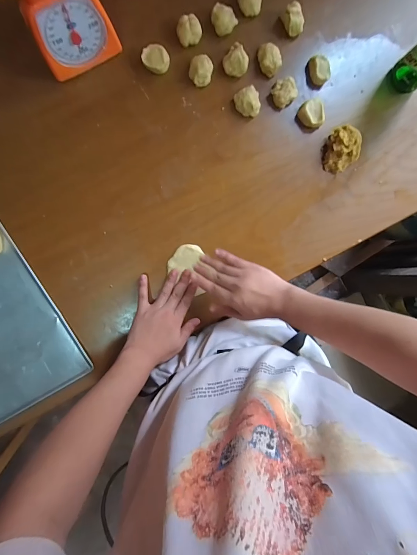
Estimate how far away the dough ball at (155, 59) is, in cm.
48.6
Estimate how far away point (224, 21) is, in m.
0.478
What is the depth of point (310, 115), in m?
0.511
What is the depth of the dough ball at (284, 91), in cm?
51.1
